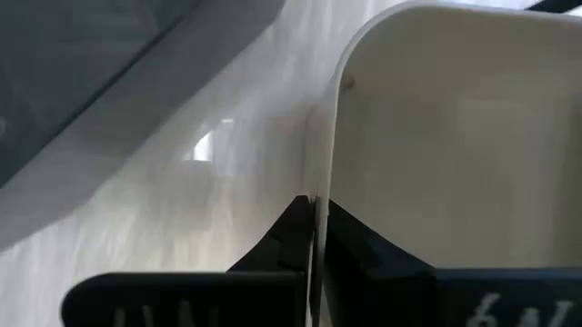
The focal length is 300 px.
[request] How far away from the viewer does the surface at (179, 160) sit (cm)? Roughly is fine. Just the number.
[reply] 15
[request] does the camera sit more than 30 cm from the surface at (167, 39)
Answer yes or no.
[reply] No.
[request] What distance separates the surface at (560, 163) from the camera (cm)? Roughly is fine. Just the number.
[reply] 17
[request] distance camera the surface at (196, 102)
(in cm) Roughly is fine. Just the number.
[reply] 15
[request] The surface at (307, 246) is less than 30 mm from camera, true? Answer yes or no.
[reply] No.
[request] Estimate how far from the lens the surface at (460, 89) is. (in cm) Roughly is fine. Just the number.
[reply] 15
